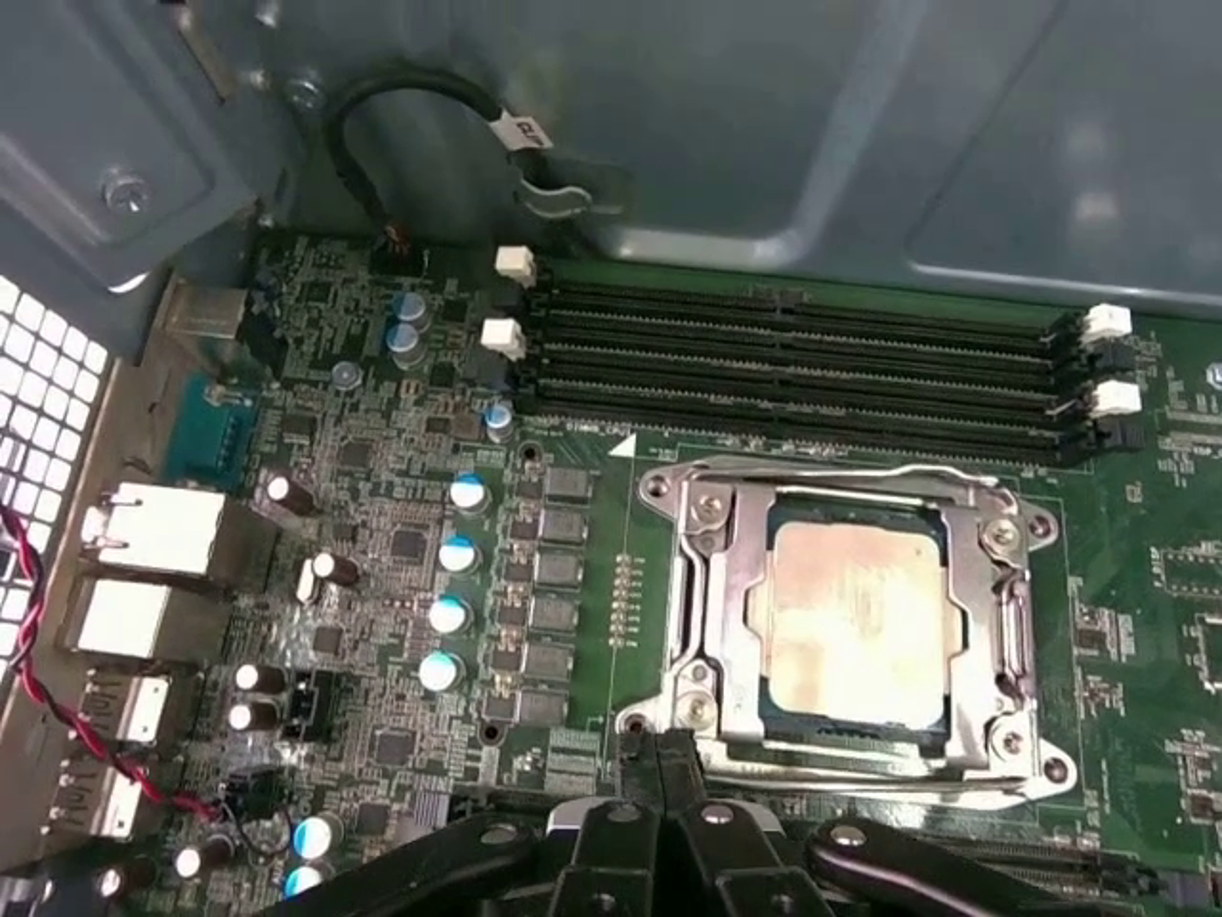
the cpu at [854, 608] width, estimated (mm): 44
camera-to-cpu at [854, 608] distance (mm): 170
